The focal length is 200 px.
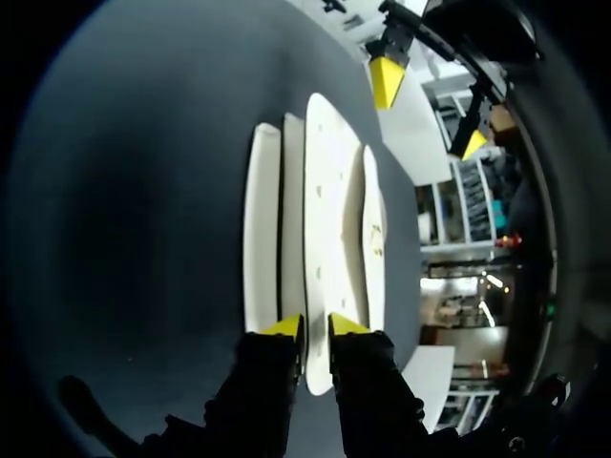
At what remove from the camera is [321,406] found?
0.576 feet

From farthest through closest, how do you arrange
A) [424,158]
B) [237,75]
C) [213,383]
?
[424,158]
[237,75]
[213,383]

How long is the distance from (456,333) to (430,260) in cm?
199.1

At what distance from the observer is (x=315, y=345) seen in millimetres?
102

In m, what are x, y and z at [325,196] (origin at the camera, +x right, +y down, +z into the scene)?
(0.006, -0.025, 0.124)

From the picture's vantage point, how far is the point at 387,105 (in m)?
0.115

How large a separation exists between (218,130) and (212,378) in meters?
0.174

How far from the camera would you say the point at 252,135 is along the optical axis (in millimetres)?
145

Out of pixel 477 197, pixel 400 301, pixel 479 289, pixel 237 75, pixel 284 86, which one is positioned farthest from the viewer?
pixel 479 289

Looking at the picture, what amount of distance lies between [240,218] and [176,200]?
4.8 cm

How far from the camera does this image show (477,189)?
1849 millimetres

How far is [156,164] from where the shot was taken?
0.087m

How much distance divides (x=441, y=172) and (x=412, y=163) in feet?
0.381

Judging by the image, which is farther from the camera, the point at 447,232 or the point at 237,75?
the point at 447,232

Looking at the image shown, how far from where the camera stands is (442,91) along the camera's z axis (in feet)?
6.843

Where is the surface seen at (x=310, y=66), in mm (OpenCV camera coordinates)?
(-7, -257, 225)

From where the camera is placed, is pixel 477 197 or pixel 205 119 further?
pixel 477 197

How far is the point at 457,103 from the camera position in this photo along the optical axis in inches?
78.95

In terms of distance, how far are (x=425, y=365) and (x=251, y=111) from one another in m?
0.679

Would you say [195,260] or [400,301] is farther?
[400,301]

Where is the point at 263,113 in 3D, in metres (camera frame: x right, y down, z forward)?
(-0.047, -0.113, 0.156)

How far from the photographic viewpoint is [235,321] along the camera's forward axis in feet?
0.399
